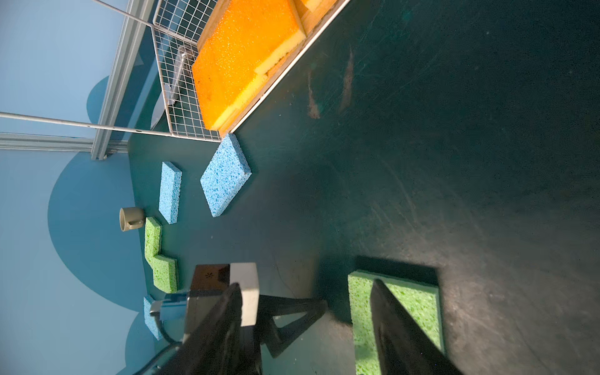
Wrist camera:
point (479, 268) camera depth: 151 mm
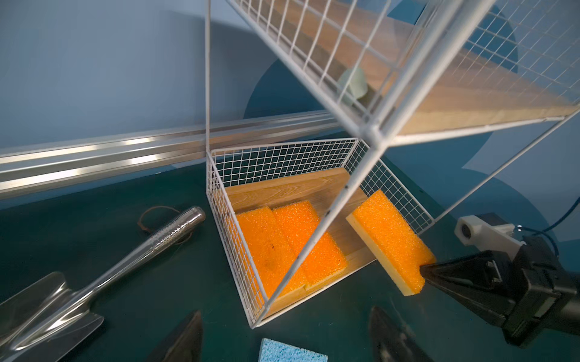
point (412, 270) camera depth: 244 mm
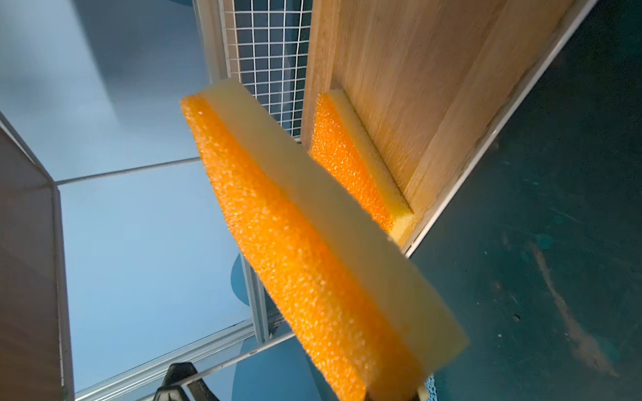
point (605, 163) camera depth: 104 mm
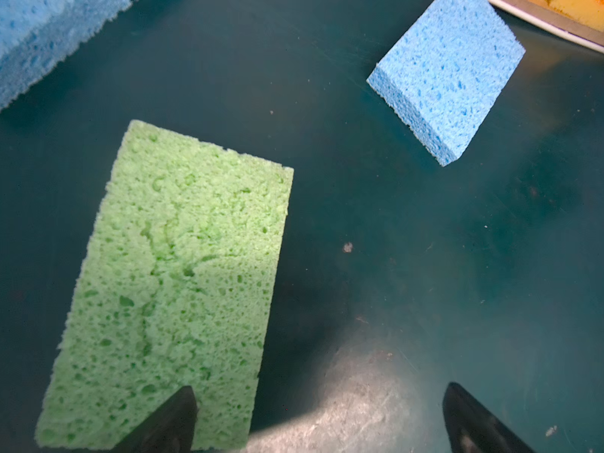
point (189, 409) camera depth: 85 mm
